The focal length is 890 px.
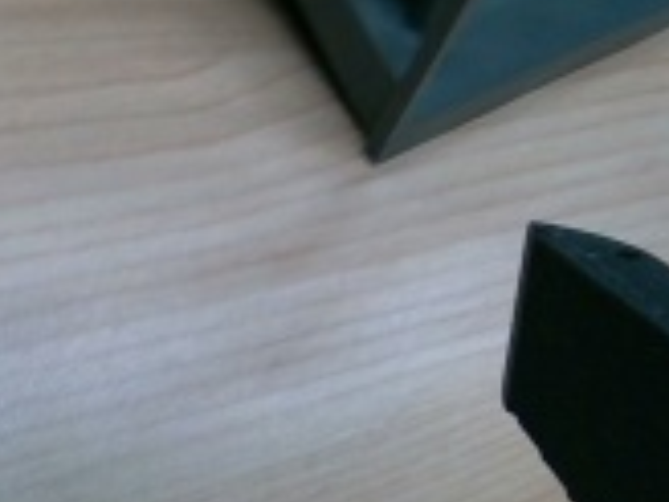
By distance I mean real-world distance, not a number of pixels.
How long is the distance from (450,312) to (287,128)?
0.168ft

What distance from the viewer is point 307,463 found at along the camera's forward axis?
0.156 m

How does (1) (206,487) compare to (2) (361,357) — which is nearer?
(1) (206,487)

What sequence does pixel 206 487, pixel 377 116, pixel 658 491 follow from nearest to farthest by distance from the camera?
pixel 658 491 < pixel 206 487 < pixel 377 116

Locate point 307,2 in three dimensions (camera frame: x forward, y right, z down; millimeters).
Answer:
(193, -6, -54)

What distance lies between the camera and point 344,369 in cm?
16.8

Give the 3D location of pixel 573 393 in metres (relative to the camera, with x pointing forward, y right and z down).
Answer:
(0.097, 0.023, 0.014)

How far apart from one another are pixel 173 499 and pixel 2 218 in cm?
6.0

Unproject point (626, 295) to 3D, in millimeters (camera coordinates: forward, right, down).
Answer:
(90, 26, 4)

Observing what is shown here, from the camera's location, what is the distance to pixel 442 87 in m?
0.192

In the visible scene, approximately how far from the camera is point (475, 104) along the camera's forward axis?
0.668 feet

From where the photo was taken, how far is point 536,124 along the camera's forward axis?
0.221 m

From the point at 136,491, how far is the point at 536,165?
0.395 ft

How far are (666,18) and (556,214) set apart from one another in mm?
72

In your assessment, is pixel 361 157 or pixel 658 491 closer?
pixel 658 491

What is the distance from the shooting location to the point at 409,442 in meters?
0.165

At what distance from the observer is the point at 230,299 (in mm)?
167

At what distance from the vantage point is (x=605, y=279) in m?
0.093

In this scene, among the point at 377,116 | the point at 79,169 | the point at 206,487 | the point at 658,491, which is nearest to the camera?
the point at 658,491

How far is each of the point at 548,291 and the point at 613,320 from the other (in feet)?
0.035

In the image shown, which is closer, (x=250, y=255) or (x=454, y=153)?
(x=250, y=255)

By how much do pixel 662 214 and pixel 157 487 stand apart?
13.4 cm

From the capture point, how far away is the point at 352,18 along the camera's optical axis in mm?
184
